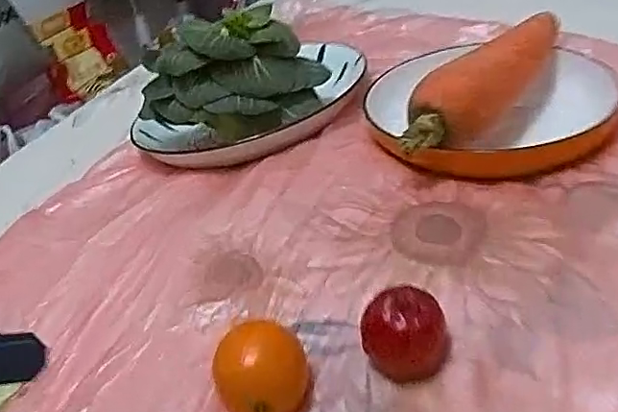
**A lid slides in horizontally and hides the orange at (261, 375) only after hiding the small red fruit at (405, 335). From which side of the image does it enter: right or left?**
Right

**Which sideways nudge to the orange at (261, 375) is the risky one with the small red fruit at (405, 335) nearby, right or left from the camera's view?**
Right

